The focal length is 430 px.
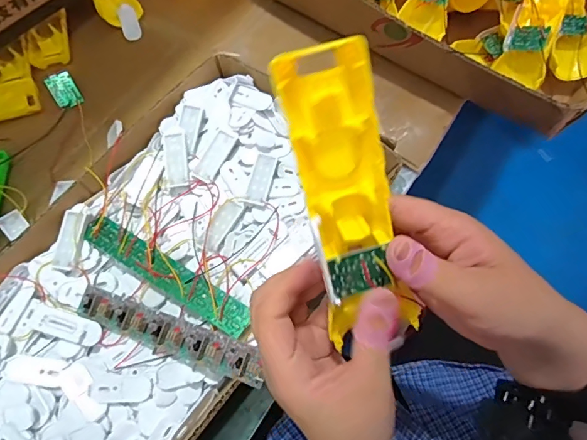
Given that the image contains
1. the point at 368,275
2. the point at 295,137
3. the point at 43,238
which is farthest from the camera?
the point at 43,238

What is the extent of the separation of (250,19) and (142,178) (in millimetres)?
260

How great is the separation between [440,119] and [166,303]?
34.0 cm

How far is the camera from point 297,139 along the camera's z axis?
19.8 cm

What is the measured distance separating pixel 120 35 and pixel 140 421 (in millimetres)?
421

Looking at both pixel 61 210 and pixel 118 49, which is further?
pixel 118 49

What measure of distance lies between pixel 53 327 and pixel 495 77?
0.451 m

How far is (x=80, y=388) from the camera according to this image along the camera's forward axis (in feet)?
1.128

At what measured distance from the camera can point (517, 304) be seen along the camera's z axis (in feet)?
0.710

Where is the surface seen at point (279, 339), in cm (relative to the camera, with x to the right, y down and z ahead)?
(-0.7, 6.0, 21.7)

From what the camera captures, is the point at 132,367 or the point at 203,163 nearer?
the point at 132,367

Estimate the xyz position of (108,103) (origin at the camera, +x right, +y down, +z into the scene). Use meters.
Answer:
(-0.204, -0.129, 0.479)

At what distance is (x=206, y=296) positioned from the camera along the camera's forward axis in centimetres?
34.9

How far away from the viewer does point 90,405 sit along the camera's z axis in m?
0.339

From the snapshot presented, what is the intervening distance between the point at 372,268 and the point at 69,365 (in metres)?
0.272

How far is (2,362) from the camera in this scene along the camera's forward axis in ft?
1.141

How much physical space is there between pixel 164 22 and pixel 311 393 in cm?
47.6

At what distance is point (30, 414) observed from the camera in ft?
1.093

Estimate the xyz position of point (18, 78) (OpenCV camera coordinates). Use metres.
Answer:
(-0.304, -0.158, 0.484)

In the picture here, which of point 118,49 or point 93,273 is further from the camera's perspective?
point 118,49

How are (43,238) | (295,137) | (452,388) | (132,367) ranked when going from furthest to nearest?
1. (452,388)
2. (43,238)
3. (132,367)
4. (295,137)

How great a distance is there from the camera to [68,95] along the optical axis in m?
0.470

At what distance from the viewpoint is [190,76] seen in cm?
41.5
